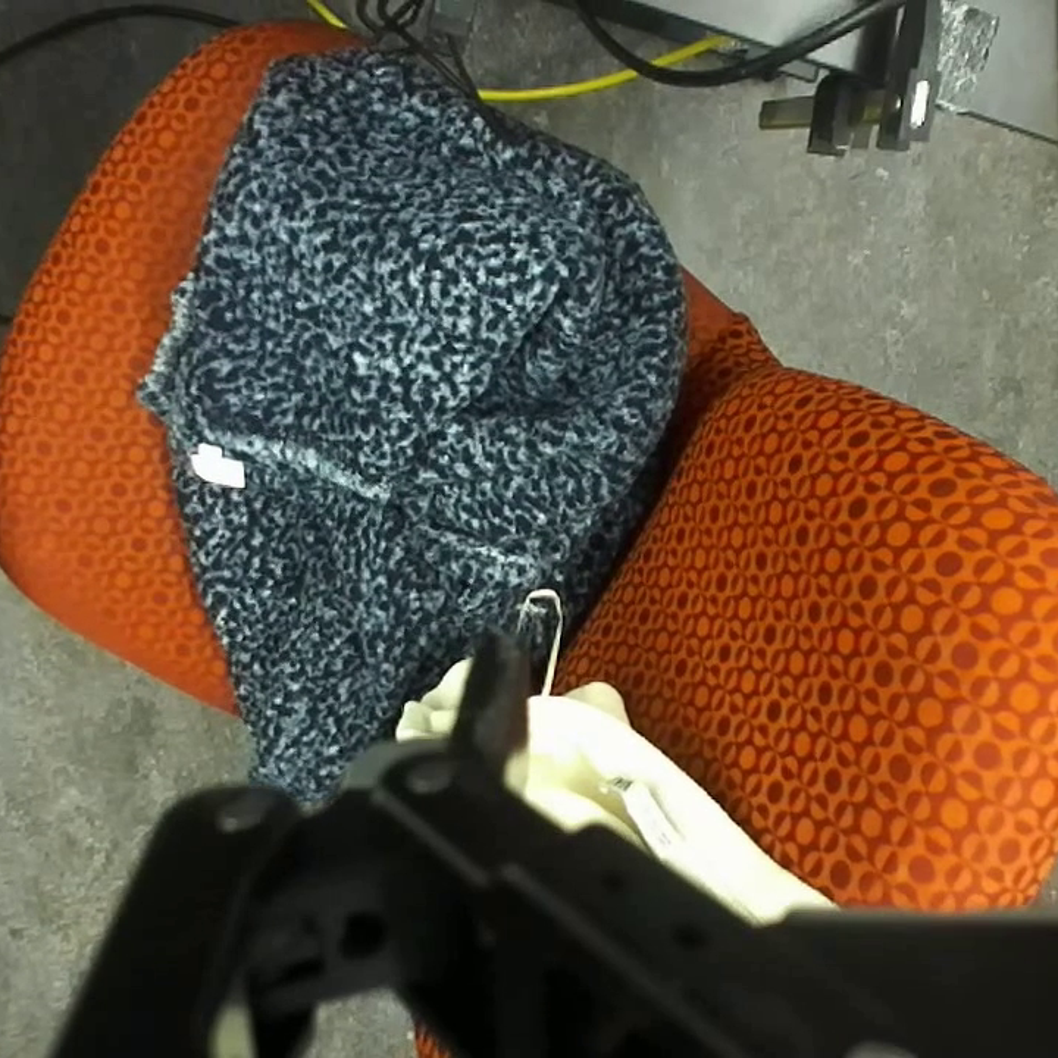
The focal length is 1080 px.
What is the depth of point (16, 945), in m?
1.533
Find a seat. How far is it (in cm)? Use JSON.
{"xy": [74, 419], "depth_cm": 80.5}
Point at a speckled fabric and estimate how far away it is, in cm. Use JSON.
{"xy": [441, 309], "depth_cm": 67.4}
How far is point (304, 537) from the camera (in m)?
0.773
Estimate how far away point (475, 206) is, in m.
0.677
